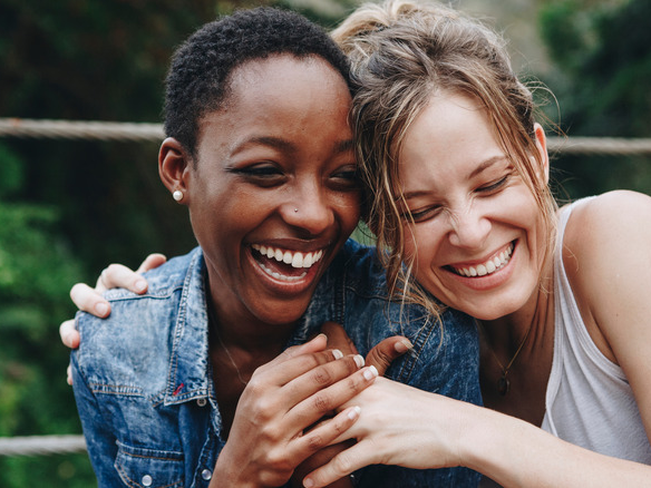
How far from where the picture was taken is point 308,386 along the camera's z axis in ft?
4.84

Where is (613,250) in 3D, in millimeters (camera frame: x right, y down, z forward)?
(660, 14, 1564)

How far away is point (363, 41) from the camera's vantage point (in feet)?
5.88

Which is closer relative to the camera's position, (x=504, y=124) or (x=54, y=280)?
(x=504, y=124)

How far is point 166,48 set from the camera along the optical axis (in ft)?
15.4

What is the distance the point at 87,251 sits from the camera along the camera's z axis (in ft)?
16.5

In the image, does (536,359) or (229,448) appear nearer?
(229,448)

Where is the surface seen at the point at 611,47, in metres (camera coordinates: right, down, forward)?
(3.58, -2.46, 8.54)

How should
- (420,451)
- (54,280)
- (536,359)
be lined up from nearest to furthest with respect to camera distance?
(420,451) → (536,359) → (54,280)

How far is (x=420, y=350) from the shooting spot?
1690 millimetres

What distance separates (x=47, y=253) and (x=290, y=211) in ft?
10.5

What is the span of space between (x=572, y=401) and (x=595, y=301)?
306 millimetres

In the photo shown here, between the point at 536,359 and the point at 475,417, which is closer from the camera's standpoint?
the point at 475,417

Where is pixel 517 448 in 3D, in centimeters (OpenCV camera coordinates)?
(41, 43, 144)

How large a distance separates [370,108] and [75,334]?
1052 millimetres

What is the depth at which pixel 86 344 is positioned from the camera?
6.22 feet

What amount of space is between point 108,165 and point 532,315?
13.1 ft

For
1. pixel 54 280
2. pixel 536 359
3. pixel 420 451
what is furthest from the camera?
pixel 54 280

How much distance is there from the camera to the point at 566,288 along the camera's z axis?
1.72 meters

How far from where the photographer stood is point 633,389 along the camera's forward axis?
1.54 metres

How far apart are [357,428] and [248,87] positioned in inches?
31.4

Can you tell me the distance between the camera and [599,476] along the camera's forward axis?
4.63 ft

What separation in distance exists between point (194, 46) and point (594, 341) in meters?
1.22
